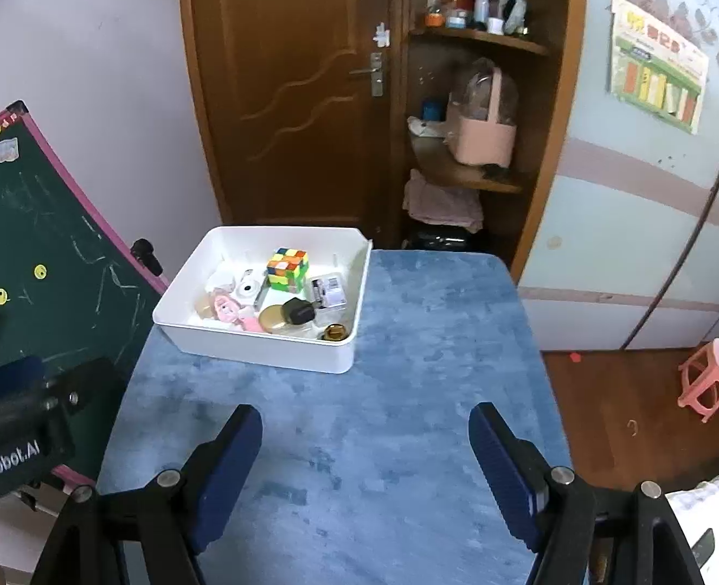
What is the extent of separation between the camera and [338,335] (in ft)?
1.492

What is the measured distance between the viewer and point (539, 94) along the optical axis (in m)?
0.648

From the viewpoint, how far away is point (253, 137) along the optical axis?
132.6 cm

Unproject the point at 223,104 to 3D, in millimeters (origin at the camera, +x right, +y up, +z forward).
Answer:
(-590, 829, 1210)

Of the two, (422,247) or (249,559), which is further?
(422,247)

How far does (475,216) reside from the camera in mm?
1127

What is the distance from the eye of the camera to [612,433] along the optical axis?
96.3cm

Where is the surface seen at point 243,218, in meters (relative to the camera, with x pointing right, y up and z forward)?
(-0.598, 0.386, 1.632)

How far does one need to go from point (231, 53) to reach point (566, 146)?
1.269m

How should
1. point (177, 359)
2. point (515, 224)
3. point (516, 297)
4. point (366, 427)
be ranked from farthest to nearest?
point (515, 224) → point (516, 297) → point (177, 359) → point (366, 427)

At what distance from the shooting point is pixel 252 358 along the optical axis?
0.459m

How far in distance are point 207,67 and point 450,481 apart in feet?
5.224

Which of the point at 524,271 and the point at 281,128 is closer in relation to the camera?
the point at 524,271

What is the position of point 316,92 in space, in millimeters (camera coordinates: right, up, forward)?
(-178, 820, 1188)

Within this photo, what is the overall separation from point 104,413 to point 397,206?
54.59 inches

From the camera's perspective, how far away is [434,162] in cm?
92.7

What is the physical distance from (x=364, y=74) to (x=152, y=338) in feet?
3.894

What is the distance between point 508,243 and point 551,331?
0.478 m

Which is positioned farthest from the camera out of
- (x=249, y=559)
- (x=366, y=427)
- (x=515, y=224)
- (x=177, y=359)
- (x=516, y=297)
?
(x=515, y=224)

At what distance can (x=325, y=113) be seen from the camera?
125.3cm

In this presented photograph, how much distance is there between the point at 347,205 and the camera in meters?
1.561

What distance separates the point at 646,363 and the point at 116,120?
2395 millimetres
